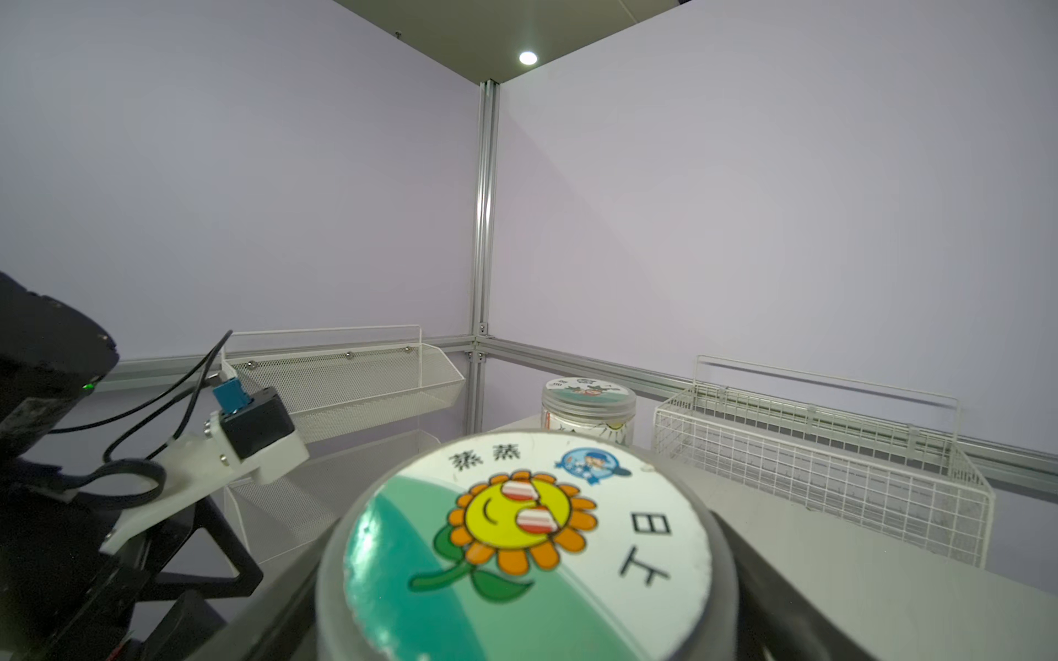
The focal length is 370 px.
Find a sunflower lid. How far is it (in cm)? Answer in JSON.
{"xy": [527, 547], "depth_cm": 6.9}
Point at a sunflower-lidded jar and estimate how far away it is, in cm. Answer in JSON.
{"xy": [589, 407], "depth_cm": 30.5}
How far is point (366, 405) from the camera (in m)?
0.541
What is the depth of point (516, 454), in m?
0.100
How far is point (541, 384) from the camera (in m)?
0.779
